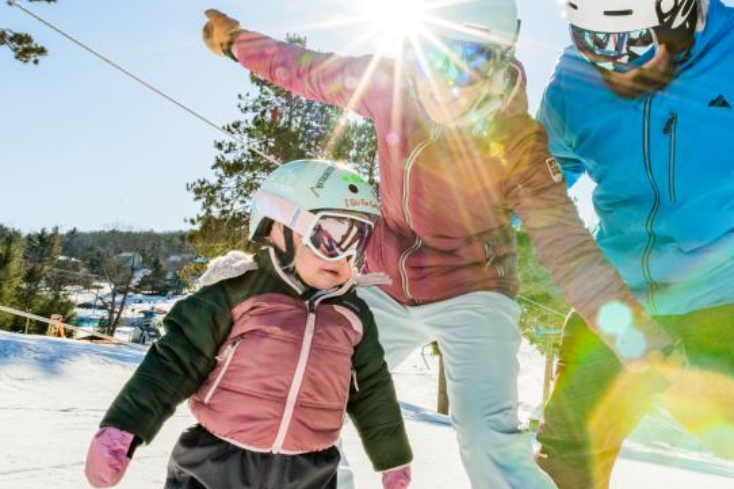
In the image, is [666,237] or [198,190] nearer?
[666,237]

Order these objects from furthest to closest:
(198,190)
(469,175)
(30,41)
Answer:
(198,190)
(30,41)
(469,175)

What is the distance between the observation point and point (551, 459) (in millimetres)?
2403

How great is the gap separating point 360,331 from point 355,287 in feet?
0.68

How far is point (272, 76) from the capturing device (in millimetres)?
3090

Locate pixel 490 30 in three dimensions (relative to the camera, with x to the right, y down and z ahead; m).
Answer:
(0.45, -0.78, 2.29)

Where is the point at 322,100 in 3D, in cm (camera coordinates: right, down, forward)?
(-16, -62, 288)

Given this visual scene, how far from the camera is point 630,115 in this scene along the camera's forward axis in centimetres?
226

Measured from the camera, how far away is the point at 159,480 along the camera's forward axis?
4.91 meters

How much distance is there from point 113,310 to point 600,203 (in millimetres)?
65456

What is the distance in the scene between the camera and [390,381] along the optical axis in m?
2.30

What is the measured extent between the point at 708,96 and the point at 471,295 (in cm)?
111

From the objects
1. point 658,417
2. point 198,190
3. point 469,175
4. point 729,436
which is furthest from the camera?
point 658,417

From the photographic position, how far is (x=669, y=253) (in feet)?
7.23

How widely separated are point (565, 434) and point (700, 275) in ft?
2.48

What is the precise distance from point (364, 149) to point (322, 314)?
57.5 ft

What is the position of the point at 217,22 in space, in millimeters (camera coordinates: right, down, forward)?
(-660, -1044, 3194)

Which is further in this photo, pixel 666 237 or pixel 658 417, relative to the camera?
pixel 658 417

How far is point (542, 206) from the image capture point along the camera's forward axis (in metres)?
2.21

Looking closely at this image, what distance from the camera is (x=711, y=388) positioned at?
2.01 metres

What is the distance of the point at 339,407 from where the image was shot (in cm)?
215

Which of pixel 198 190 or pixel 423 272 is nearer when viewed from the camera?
pixel 423 272

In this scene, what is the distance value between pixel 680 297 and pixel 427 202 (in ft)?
3.21
